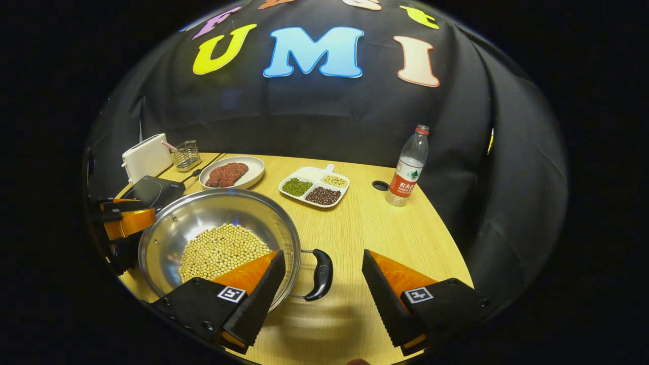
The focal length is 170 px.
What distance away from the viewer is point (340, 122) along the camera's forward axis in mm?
562

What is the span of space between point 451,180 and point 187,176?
1.116 metres

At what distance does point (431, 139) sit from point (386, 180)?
302mm

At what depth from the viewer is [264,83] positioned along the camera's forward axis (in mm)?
476

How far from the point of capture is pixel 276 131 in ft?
1.942

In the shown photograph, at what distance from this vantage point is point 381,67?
413 mm

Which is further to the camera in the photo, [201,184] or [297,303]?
[201,184]

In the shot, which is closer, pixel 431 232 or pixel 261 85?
pixel 431 232

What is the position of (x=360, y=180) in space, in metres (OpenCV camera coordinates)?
(0.112, -0.021, 0.519)

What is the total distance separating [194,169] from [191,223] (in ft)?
1.231

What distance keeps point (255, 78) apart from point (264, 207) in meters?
0.581

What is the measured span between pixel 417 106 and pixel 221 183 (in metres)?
0.730

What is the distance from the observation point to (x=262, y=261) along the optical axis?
0.379ft

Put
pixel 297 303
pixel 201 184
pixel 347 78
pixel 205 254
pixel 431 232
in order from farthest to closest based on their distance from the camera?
1. pixel 347 78
2. pixel 201 184
3. pixel 431 232
4. pixel 205 254
5. pixel 297 303

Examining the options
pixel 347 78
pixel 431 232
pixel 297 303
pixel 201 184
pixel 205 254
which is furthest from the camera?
pixel 347 78

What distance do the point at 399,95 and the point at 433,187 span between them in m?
0.488

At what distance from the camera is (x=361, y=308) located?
17.1 cm

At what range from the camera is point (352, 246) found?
0.287m

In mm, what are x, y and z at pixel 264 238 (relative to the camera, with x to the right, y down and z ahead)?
(-105, 102, 254)

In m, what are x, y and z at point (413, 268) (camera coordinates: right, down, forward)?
(0.162, 0.173, 0.233)

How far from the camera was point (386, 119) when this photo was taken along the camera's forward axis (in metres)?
0.535

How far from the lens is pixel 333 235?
30.9cm

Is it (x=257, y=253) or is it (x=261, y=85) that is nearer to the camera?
(x=257, y=253)
